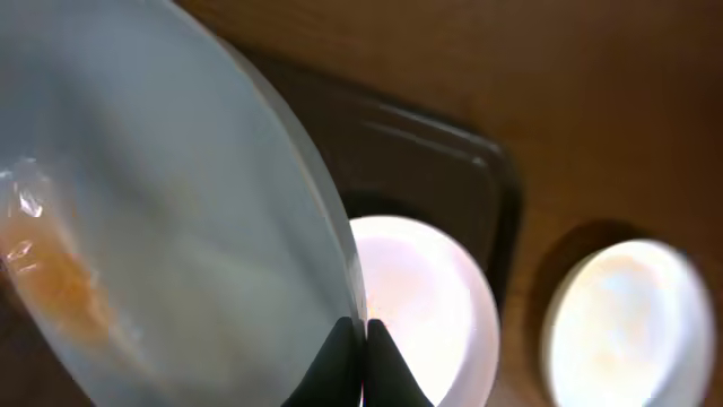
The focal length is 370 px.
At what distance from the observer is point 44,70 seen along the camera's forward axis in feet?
0.386

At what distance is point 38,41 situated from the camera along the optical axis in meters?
0.111

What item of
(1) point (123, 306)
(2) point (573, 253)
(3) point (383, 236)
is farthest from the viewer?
(2) point (573, 253)

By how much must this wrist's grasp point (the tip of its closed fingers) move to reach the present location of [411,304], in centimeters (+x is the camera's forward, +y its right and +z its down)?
(17.8, 4.0, 4.1)

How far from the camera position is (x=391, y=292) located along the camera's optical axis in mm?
269

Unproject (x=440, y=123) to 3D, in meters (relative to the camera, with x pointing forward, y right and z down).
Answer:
(0.283, 0.063, -0.060)

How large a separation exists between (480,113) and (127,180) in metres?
0.252

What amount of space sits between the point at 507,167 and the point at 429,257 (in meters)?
0.098

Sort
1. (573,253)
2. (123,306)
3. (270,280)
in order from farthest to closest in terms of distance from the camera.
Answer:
(573,253)
(123,306)
(270,280)

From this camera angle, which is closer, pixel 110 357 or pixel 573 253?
pixel 110 357

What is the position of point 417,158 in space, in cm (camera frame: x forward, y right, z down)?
(27.8, 4.5, -3.3)

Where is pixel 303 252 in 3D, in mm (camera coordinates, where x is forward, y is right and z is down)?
(112, -17, 15)

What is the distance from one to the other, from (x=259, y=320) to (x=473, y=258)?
0.667ft

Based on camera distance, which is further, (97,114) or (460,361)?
(460,361)

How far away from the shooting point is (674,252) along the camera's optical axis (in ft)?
1.125

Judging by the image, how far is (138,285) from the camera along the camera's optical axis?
14.6 centimetres

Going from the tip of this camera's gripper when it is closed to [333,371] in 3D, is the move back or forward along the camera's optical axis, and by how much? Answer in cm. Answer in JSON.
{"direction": "back", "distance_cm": 2.9}

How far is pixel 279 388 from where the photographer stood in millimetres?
129

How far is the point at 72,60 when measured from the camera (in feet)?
0.374

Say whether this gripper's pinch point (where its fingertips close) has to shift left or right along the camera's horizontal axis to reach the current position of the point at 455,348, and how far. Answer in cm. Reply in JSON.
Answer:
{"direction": "right", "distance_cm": 7.5}

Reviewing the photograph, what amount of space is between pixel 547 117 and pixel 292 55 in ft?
0.712

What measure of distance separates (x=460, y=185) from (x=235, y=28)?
0.198 metres

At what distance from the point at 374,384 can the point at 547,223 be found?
292 mm

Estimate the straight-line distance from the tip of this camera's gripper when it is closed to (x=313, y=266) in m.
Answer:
0.026

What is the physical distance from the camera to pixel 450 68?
289mm

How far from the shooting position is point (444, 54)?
28.9cm

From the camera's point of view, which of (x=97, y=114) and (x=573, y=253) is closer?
(x=97, y=114)
